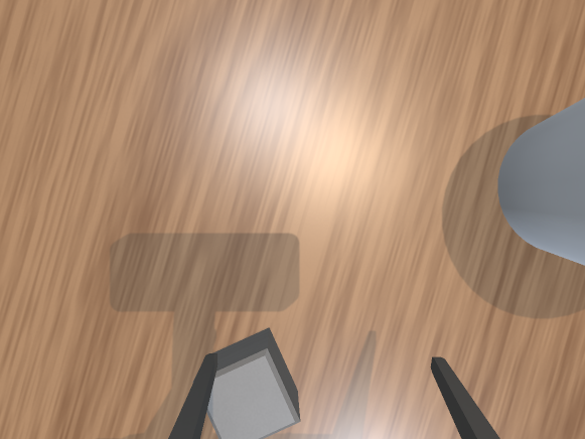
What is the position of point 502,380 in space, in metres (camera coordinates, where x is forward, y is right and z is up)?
(0.165, 0.083, -0.063)

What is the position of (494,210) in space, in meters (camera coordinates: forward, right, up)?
(0.163, 0.079, 0.003)

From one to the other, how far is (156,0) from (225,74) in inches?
1.51

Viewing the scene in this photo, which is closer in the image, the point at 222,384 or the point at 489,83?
the point at 222,384

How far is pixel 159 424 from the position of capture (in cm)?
16.1

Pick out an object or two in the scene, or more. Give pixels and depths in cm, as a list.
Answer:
- block [252, 393]: 13.5 cm

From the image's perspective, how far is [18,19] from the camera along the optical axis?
0.511ft

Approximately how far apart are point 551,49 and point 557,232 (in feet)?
0.263

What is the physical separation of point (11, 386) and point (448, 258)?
0.176m

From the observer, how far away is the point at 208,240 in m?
0.160

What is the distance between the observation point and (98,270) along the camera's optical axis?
0.522ft

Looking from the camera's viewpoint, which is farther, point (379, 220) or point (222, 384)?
point (379, 220)

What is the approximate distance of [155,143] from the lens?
0.158 metres

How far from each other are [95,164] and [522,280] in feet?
0.564

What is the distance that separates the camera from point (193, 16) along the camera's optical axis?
0.516ft

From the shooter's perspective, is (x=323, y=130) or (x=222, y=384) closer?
(x=222, y=384)

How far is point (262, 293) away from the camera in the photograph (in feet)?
0.528

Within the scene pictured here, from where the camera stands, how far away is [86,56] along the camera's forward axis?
0.514 ft
